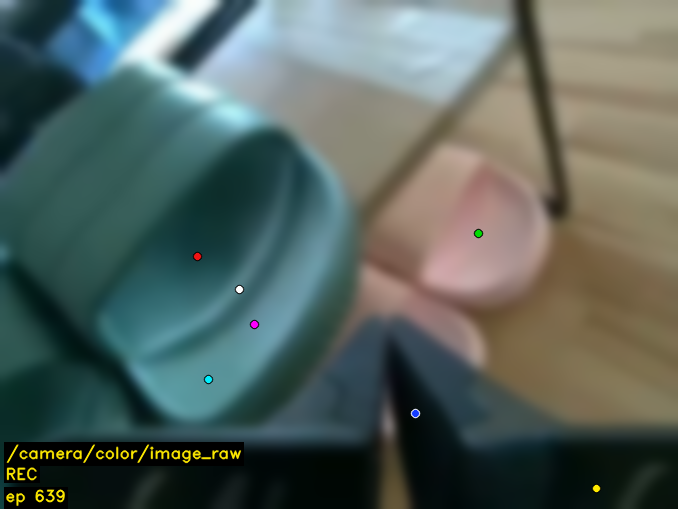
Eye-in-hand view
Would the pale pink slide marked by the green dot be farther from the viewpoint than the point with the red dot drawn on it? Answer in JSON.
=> {"answer": true}
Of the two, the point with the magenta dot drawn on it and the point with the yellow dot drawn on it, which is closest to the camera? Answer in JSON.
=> {"answer": "point with the yellow dot drawn on it"}
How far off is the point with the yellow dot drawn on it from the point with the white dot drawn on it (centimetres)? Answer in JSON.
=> {"answer_cm": 13.3}
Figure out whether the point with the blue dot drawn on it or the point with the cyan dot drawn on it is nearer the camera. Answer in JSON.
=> {"answer": "point with the blue dot drawn on it"}
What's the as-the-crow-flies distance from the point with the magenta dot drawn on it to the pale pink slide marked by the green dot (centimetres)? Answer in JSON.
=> {"answer_cm": 18.2}
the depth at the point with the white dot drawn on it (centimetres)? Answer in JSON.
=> {"answer_cm": 15.8}
